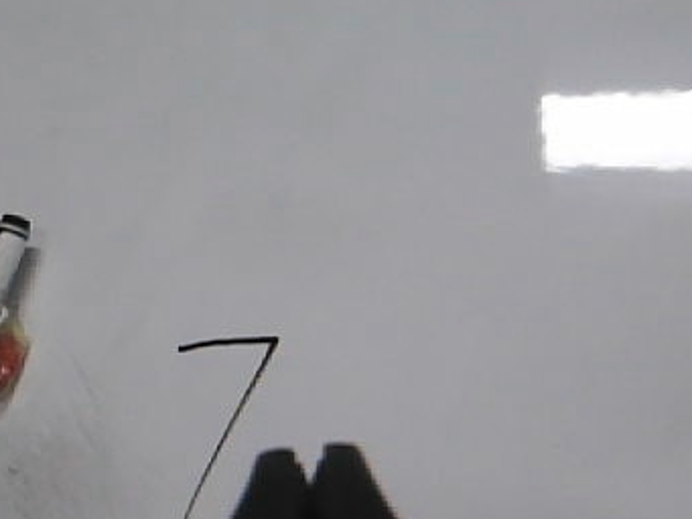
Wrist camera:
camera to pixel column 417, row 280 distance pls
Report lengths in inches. 15.8 in
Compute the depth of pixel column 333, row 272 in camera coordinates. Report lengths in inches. 16.3 in
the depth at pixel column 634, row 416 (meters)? 0.356 m
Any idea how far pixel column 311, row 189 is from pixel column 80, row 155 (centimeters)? 12.7 cm
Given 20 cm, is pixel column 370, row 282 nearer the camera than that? no
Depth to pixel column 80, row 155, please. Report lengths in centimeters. 48.1 cm
